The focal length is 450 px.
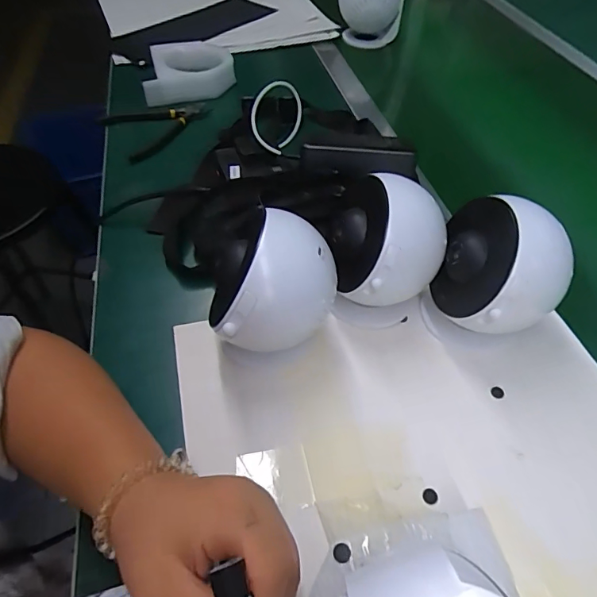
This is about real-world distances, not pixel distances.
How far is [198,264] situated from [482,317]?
268mm

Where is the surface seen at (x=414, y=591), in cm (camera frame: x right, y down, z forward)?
(4.5, 11.5, 17.5)

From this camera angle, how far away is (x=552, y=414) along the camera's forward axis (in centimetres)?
35.3

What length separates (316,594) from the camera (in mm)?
246

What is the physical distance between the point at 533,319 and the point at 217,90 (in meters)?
0.547

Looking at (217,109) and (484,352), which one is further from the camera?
(217,109)

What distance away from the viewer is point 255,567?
182 mm

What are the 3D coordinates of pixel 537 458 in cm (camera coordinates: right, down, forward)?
(17.6, 11.8, 33.1)

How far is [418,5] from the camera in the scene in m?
1.288

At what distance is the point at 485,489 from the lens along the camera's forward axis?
319 mm

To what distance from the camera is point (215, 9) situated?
35.40 inches

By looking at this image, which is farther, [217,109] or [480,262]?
[217,109]

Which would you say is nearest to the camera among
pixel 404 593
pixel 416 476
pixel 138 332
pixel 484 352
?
pixel 404 593

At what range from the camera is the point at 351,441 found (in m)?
0.341

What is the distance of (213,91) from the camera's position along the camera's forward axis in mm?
665

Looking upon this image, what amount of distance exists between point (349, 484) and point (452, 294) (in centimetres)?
16.6

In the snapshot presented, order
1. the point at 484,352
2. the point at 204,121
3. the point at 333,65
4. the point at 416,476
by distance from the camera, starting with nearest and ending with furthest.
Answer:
1. the point at 416,476
2. the point at 484,352
3. the point at 204,121
4. the point at 333,65

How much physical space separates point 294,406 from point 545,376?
21.1 centimetres

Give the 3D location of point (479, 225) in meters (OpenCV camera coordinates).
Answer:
(0.138, -0.055, 0.340)

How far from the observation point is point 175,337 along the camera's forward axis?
0.401m

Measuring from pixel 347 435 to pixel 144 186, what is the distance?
352 mm

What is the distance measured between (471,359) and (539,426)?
0.072 meters

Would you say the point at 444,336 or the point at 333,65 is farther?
the point at 333,65
